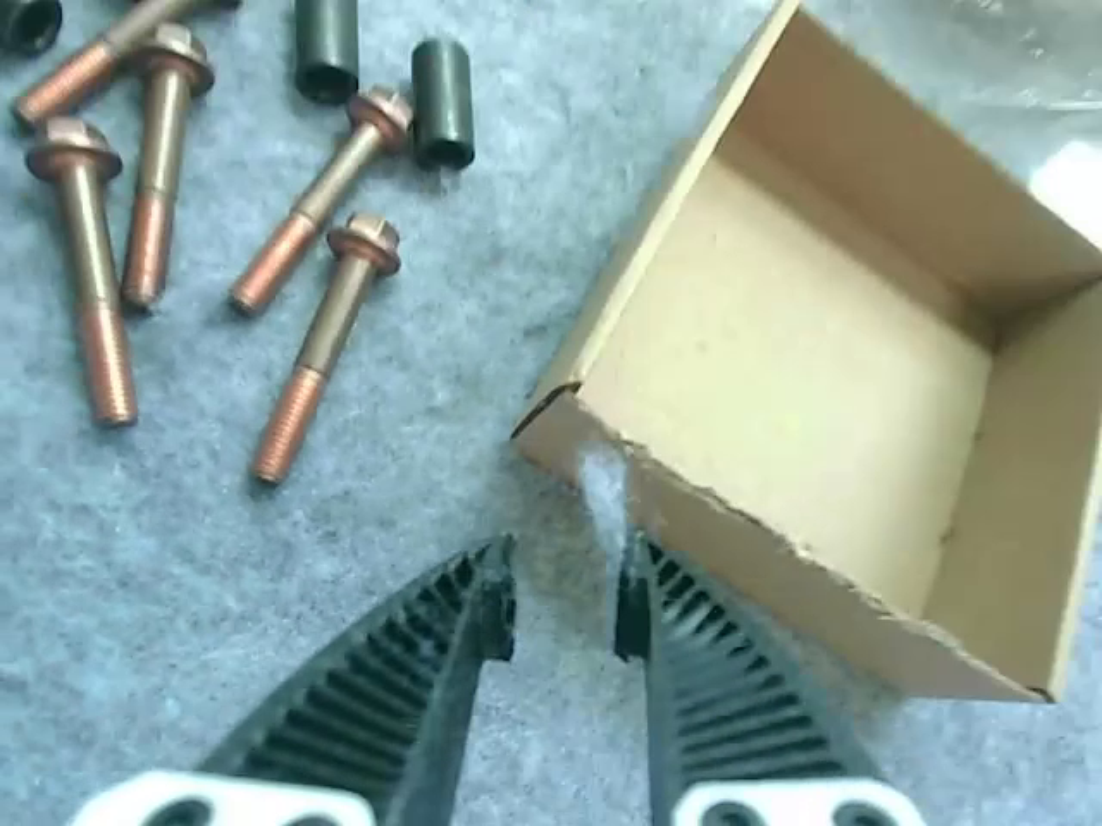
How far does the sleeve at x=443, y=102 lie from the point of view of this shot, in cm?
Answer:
I'd estimate 22.4 cm.
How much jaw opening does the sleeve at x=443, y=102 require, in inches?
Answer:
Approximately 0.7 in.
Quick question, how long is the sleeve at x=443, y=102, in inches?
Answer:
It comes to about 1.5 in.
